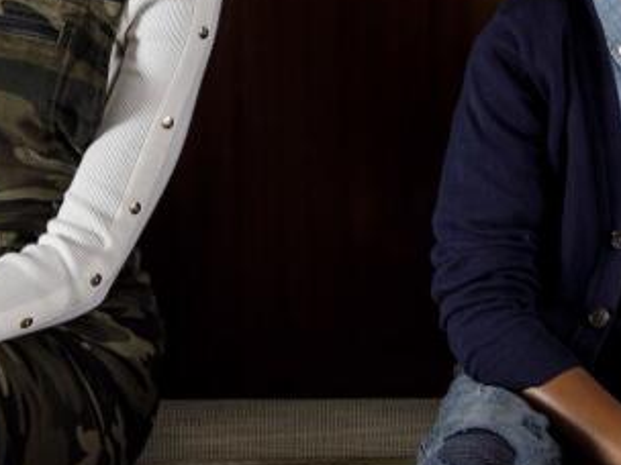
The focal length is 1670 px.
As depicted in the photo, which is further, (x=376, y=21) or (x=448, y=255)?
(x=376, y=21)

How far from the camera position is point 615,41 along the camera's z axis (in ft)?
5.42

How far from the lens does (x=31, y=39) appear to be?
5.54ft

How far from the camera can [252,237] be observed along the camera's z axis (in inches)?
81.1

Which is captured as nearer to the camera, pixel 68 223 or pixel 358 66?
pixel 68 223

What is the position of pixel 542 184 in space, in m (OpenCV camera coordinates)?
(0.23, -0.05, 1.67)

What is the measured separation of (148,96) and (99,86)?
51mm

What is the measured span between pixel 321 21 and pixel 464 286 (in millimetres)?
494

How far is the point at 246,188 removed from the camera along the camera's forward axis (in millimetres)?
2044

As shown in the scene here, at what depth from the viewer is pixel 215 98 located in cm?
202

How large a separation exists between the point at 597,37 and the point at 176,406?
2.30 feet

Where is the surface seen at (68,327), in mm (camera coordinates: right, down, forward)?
(-244, 95, 1695)

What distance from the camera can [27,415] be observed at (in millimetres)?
1594

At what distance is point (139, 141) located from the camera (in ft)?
5.59

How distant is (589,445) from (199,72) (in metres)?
0.56

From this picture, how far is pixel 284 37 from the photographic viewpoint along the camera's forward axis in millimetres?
1995

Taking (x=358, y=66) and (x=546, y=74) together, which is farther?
(x=358, y=66)

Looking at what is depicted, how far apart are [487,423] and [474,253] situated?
7.1 inches

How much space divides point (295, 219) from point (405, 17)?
0.93ft

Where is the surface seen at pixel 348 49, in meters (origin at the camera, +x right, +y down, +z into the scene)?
(0.05, -0.22, 1.99)

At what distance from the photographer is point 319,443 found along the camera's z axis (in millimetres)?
1860
